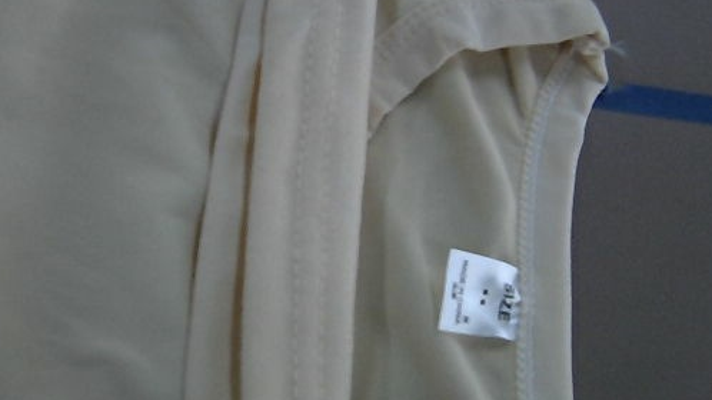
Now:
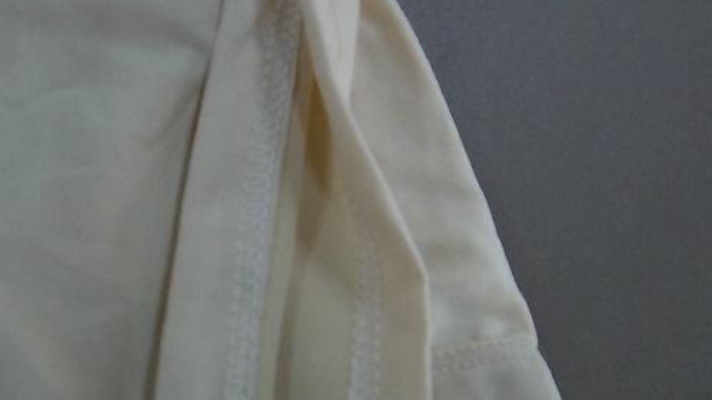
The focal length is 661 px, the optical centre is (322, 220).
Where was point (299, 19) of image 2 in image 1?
out of view
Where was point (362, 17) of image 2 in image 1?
out of view
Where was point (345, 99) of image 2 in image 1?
out of view
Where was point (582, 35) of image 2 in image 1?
out of view
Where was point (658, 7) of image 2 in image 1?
out of view
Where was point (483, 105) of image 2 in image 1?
out of view
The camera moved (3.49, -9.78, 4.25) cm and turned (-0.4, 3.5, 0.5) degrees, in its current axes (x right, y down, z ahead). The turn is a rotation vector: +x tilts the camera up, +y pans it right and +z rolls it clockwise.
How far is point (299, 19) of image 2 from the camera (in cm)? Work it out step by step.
Match in image 1: out of view, so can't triangulate
Depth ≈ 17.9 cm
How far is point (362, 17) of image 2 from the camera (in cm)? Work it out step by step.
Match in image 1: out of view, so can't triangulate
Depth ≈ 18.4 cm
